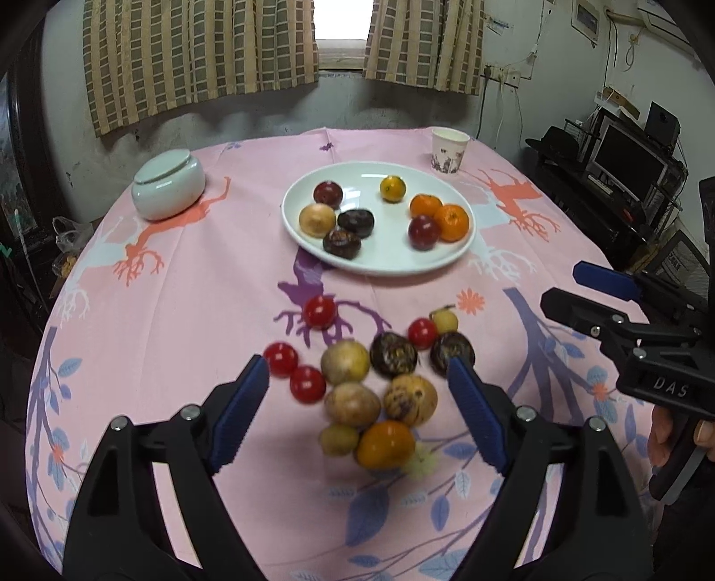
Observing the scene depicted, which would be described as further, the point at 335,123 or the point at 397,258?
the point at 335,123

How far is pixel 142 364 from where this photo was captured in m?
0.21

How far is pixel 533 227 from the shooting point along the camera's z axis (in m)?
0.38

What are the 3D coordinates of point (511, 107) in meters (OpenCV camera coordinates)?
(0.744, -0.854, 0.965)

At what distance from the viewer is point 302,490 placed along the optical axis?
16.0 cm

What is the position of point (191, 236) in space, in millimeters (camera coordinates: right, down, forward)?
(-231, -66, 330)

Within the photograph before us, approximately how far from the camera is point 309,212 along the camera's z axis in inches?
12.39

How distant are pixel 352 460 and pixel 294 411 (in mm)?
62

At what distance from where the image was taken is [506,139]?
3.587ft

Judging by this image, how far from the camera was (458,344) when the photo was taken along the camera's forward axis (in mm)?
224

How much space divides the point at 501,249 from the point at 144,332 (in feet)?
1.51

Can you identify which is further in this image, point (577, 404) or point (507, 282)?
point (507, 282)

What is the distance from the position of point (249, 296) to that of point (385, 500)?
23.1 cm

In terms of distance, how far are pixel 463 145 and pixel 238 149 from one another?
0.47 metres

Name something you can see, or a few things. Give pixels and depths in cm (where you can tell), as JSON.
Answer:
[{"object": "white plate", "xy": [389, 264]}, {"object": "paper cup", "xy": [449, 144], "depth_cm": 41.8}, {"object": "white lidded jar", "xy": [167, 183], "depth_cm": 32.8}]

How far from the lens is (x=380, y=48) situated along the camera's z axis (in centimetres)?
67.0

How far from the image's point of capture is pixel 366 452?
0.16m

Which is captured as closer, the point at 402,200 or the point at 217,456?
the point at 217,456
